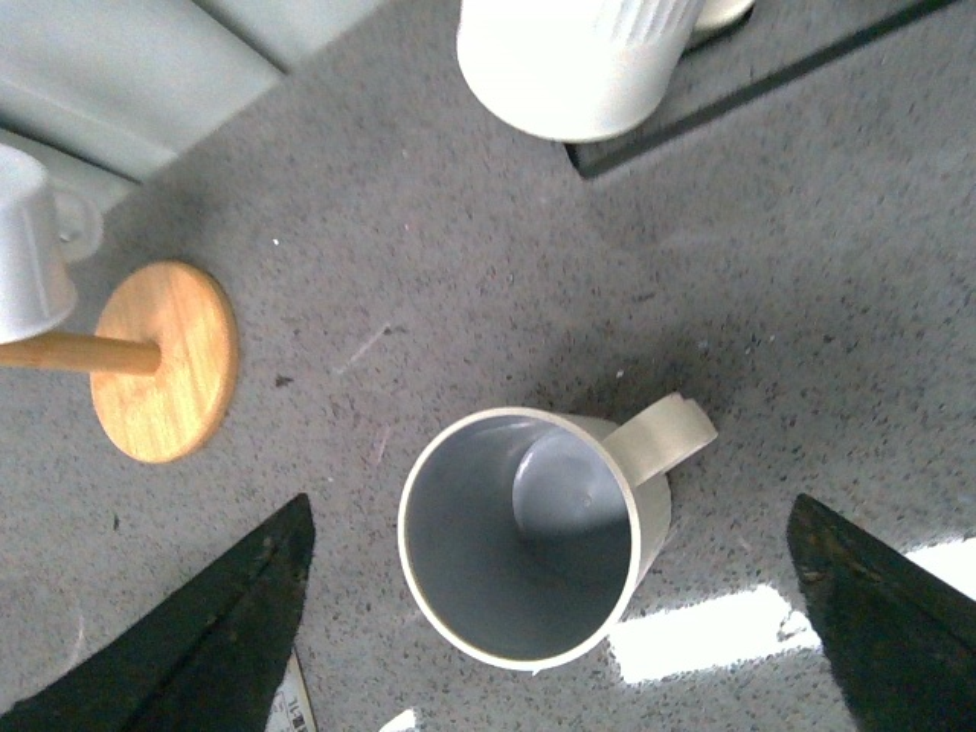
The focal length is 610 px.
1. Which way should I jog the tool to line it up with the white cup at x=38, y=296, left or right?
(A) left (B) right
(A)
2. How far does the arm still need to advance before the fingertips are even with the white cup at x=38, y=296?
(A) 10 cm (B) 18 cm
(B)
